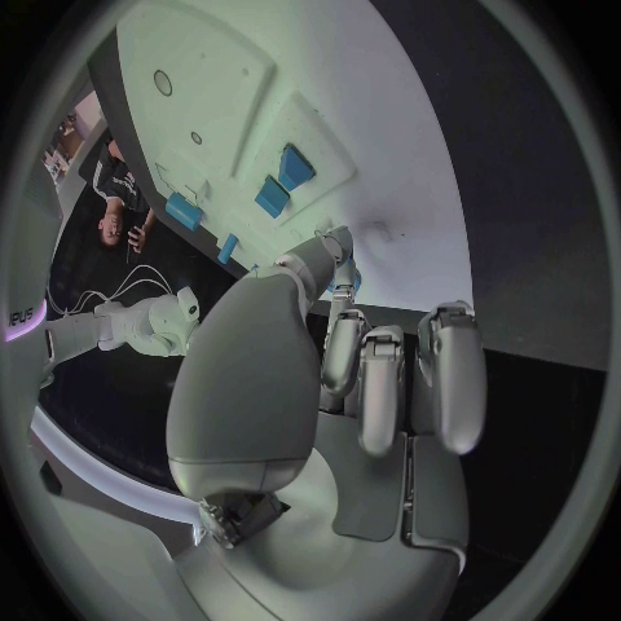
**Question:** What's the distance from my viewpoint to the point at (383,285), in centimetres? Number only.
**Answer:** 18.8

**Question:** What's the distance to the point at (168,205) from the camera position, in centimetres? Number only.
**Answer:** 21.3

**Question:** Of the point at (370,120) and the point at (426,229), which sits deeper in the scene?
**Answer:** point at (426,229)

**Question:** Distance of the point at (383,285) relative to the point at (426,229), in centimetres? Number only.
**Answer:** 8.8

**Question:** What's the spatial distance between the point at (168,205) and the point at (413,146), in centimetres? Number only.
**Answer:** 33.3

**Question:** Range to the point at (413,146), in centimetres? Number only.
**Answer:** 6.7

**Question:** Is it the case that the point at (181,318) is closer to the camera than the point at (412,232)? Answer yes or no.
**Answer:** No

